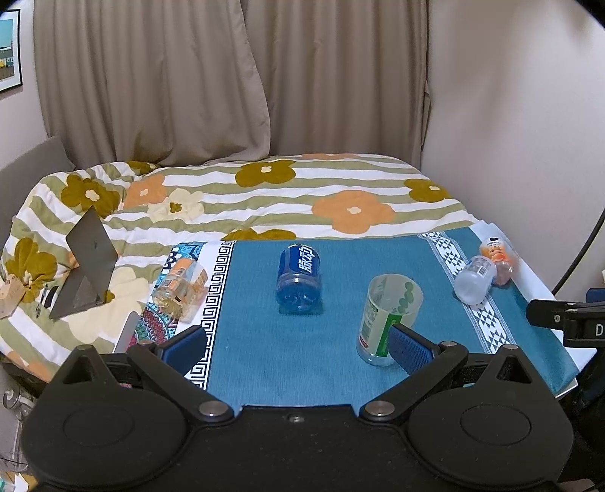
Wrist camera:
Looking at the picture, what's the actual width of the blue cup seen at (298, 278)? Close to 6.0 cm.
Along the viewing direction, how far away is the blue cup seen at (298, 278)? The camera is 37.6 cm from the blue cup seen at (298, 278).
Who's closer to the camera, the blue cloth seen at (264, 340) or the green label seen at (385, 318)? Going with the green label.
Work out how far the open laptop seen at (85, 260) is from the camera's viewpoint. The camera is 60.0 cm from the open laptop seen at (85, 260).
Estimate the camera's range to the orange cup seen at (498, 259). Looks like 40.6 cm.
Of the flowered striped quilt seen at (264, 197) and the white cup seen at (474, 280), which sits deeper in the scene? I think the flowered striped quilt.
